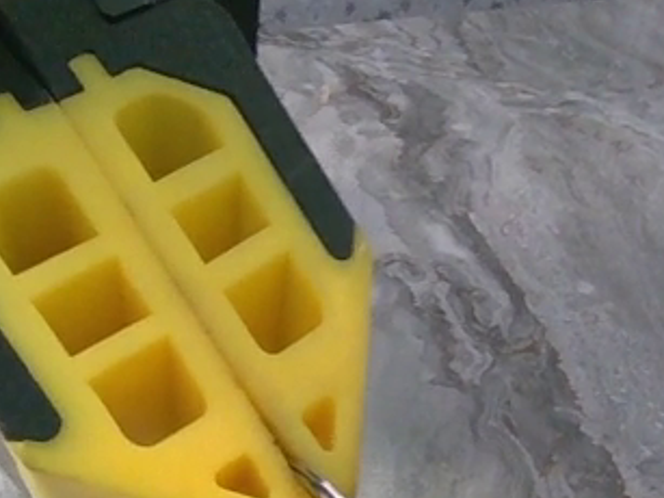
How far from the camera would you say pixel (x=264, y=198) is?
4.3 in
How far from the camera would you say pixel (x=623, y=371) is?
15.5 in
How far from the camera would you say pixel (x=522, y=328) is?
16.4 in
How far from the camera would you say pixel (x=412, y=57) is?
26.4 in
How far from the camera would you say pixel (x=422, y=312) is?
16.7 in
